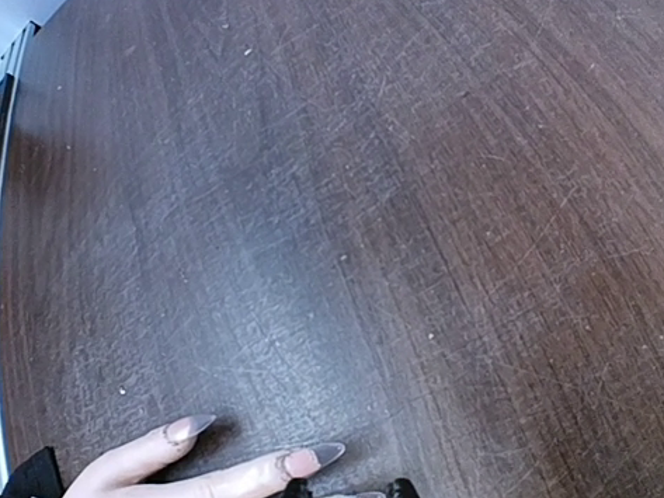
The image puts the spot at (499, 250) at a depth of 15.5 cm.
The camera is separated from the spot at (76, 415) by 23.5 cm.
Relative to the camera, the spot at (229, 347) sits at a depth of 19.7 cm.
As the crow flies, the spot at (125, 249) to the spot at (10, 185) is 22.9 cm.
The spot at (10, 185) has a depth from the camera of 37.3 cm.
The depth of the spot at (563, 453) is 12.6 cm.
